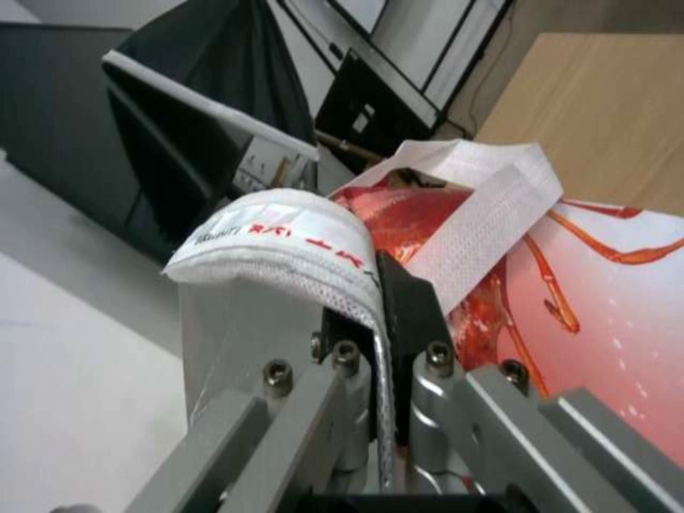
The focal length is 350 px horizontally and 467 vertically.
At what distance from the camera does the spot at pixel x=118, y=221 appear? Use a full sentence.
The camera sees the spot at pixel x=118, y=221 at a depth of 76.6 centimetres.
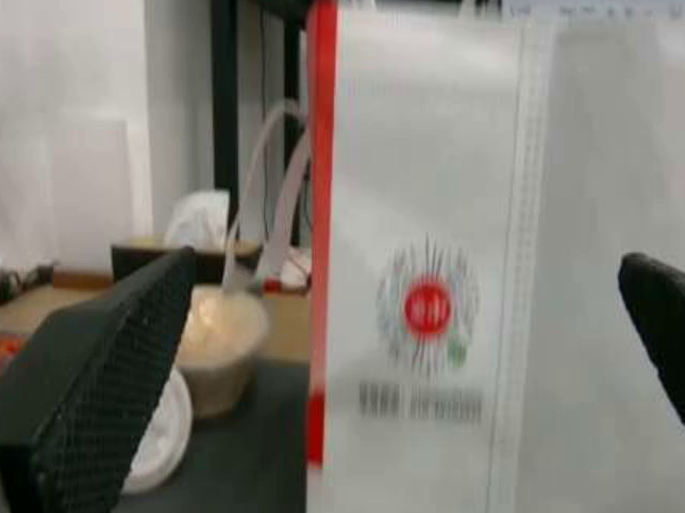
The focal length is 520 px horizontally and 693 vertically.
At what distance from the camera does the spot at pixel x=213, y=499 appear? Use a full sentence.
The camera sees the spot at pixel x=213, y=499 at a depth of 44.6 centimetres.
